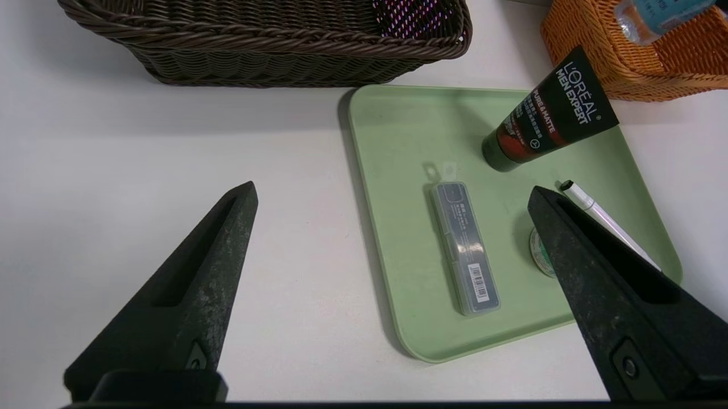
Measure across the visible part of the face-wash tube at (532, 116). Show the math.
True span ≈ 12.3 cm
Opposite edges: (483, 141), (599, 84)
Span in pixels = sqrt((599 - 483)^2 + (141 - 84)^2) = 129 px
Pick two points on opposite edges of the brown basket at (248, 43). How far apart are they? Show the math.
True span ≈ 25.6 cm
Opposite edges: (120, 43), (469, 43)
Span in pixels = 469 - 120 = 349 px
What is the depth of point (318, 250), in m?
0.31
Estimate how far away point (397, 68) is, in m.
0.33
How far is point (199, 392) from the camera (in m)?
0.06
